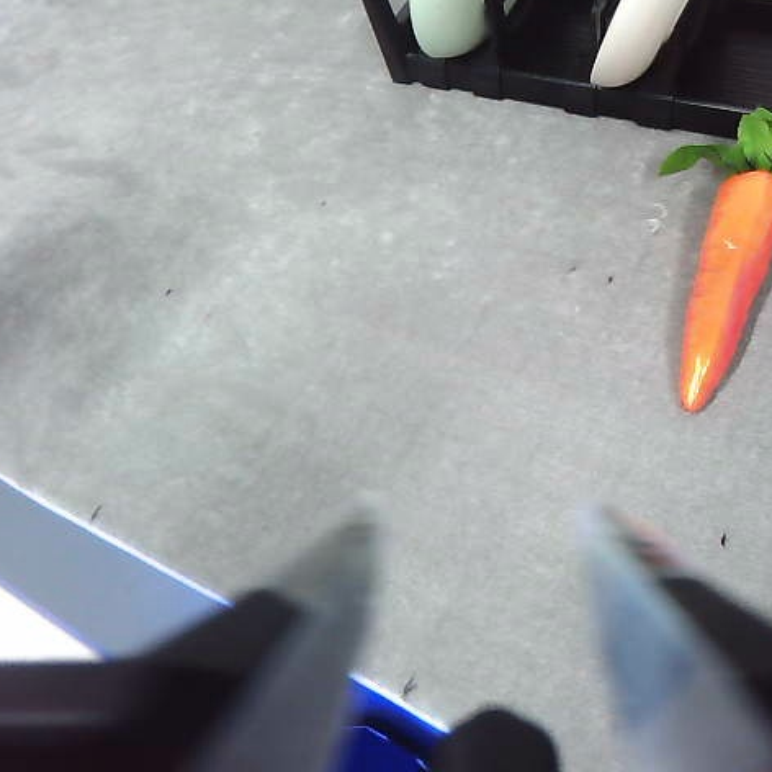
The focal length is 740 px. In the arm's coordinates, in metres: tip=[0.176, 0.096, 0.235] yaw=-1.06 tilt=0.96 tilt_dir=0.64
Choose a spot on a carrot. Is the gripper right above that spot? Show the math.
Carrot: at (767, 159)
Going straight down, the gripper lands at: (572, 719)
Gap right in the image ≈ 0.132 m
Gap up in the image ≈ 0.284 m
Image right, in the arm's axes = (cos(yaw), sin(yaw)) = (cos(-1.06), sin(-1.06)) = (0.489, -0.872)
Image up, in the arm's axes = (-sin(yaw), cos(yaw)) = (0.872, 0.489)
Move = gap right × image right + gap up × image up = 0.132 × (0.489, -0.872) + 0.284 × (0.872, 0.489) = (0.312, 0.024) m
Target = tip + move = (0.176, 0.096) + (0.312, 0.024) = (0.488, 0.120) m
Length of the move = √(0.312² + 0.024²) = 0.313 m
Lined up (within 0.02 m)? 0.313 ≥ 0.02, so no
